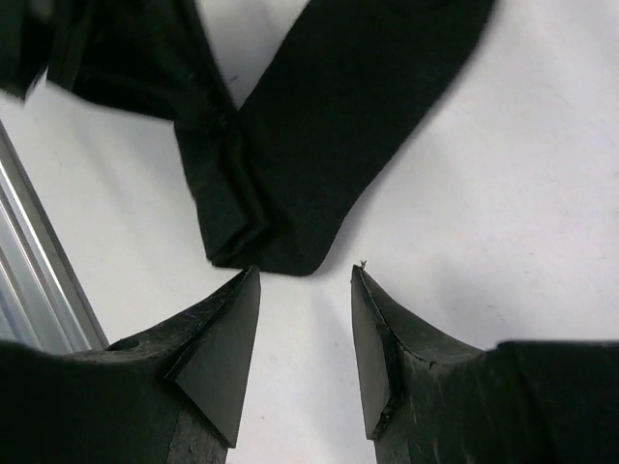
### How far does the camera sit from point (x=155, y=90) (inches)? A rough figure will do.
7 inches

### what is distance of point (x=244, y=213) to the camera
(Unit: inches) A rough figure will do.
8 inches

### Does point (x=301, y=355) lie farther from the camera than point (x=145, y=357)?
yep

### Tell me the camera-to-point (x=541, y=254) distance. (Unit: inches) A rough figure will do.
7 inches

